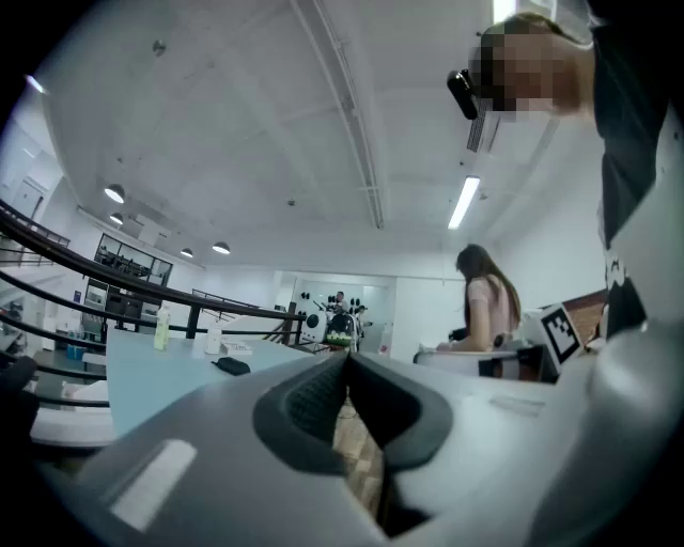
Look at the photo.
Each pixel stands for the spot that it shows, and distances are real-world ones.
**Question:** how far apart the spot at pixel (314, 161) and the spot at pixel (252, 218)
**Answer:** Best guess: 286.0 cm.

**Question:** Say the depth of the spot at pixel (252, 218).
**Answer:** About 432.2 cm from the camera.

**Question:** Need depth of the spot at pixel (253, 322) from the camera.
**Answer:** Its depth is about 308.3 cm.

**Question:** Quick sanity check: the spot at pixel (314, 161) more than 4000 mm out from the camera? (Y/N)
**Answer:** N

